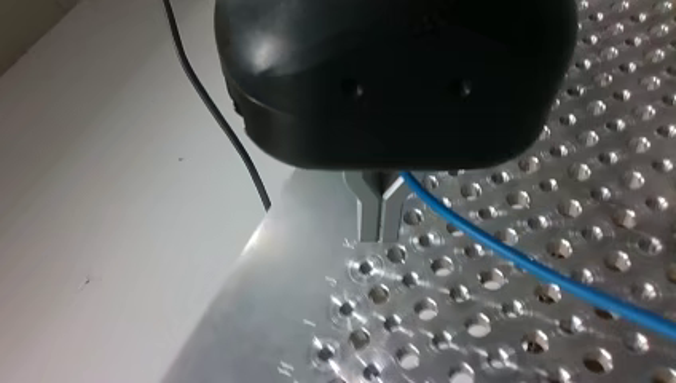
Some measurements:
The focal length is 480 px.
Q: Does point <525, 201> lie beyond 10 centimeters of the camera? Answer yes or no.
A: Yes
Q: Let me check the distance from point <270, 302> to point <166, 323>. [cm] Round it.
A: 92
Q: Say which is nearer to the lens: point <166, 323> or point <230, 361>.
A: point <230, 361>
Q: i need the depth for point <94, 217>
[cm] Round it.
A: 131
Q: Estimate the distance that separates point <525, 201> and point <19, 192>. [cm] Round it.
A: 164
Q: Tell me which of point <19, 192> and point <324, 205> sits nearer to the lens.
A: point <324, 205>
